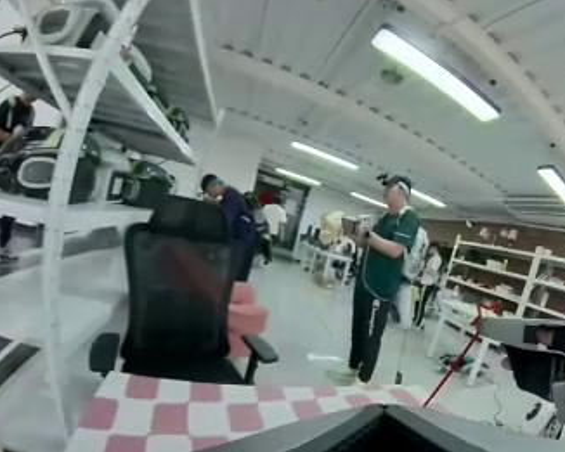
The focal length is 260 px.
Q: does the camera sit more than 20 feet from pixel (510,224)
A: no
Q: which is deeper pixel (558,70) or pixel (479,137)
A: Of pixel (558,70) and pixel (479,137), the more distant from the viewpoint is pixel (479,137).
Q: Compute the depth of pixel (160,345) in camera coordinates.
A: Pixel (160,345) is at a depth of 4 feet.
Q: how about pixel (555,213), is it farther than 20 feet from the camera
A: no
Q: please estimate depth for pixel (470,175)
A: The z-distance from the camera to pixel (470,175) is 12 feet.
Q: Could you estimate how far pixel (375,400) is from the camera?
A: The distance from the camera to pixel (375,400) is 2 feet.
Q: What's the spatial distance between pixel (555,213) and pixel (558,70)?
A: In the real scene, pixel (555,213) and pixel (558,70) are separated by 10 feet, point to point.
